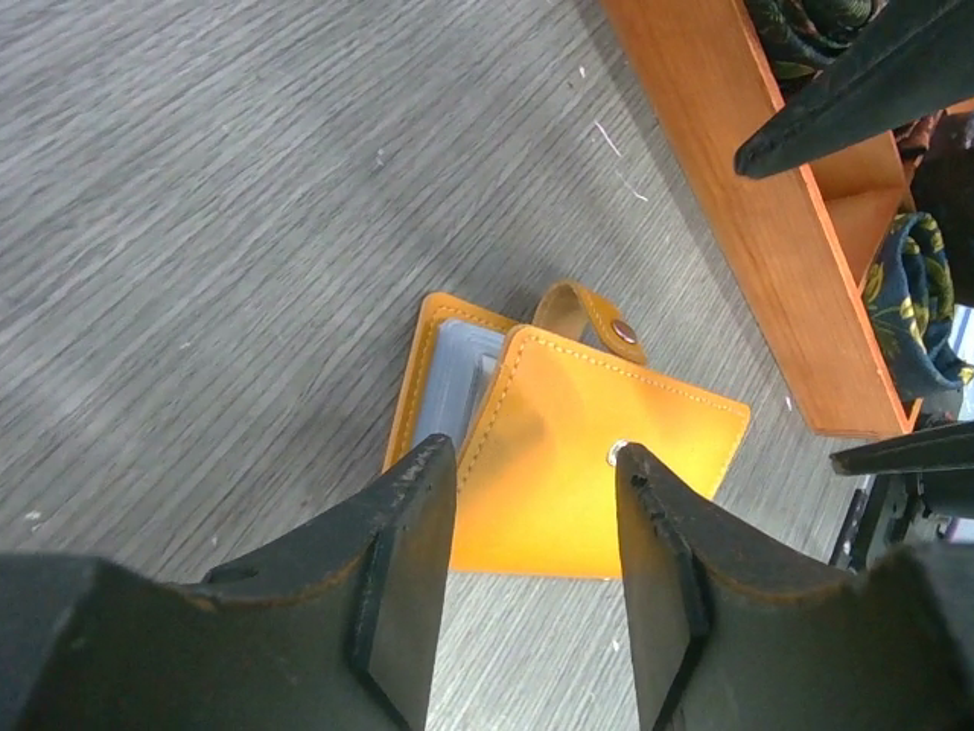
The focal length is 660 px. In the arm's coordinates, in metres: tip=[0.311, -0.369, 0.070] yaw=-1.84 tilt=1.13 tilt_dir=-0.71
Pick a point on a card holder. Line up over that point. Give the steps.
Card holder: at (577, 399)
Spot straight below the gripper: (494, 447)
Offset right in the image ≈ 0.021 m
Offset up in the image ≈ 0.012 m
Image right, in the arm's axes = (cos(yaw), sin(yaw)) = (cos(-1.84), sin(-1.84)) = (-0.266, -0.964)
Image up, in the arm's axes = (-sin(yaw), cos(yaw)) = (0.964, -0.266)
Move = offset right · image right + offset up · image up = 0.021 · (-0.266, -0.964) + 0.012 · (0.964, -0.266) = (0.006, -0.023) m
New position = tip + move = (0.311, -0.369) + (0.006, -0.023) = (0.317, -0.392) m
Length of the move = √(0.006² + (-0.023)²) = 0.024 m
Lined up before moving (within 0.02 m)? 0.024 ≥ 0.02, so no
